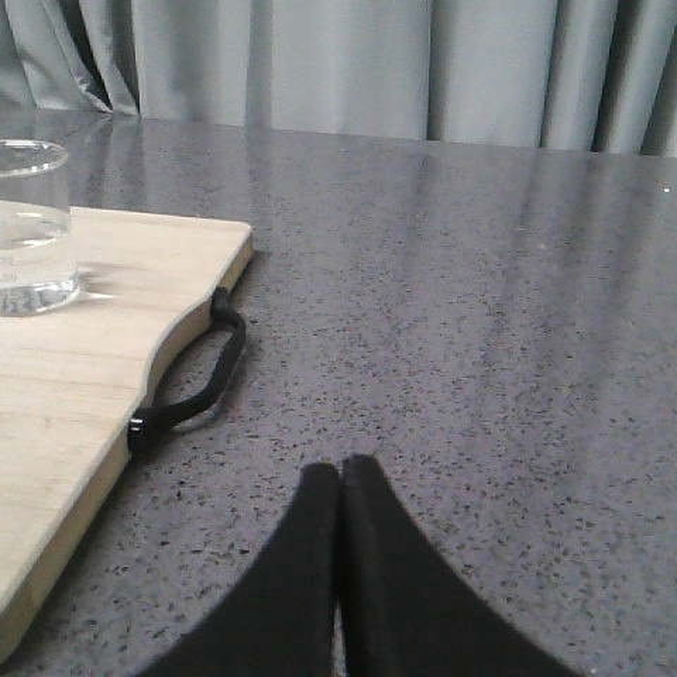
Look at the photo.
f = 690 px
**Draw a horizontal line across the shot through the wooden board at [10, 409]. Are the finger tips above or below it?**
below

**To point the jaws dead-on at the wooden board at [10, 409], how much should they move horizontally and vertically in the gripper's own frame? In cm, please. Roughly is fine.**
left 11, then down 4

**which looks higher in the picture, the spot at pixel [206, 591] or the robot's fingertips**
the robot's fingertips

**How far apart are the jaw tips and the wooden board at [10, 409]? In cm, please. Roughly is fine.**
16

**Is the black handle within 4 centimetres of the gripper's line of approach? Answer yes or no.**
no

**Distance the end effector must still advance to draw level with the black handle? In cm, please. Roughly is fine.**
11

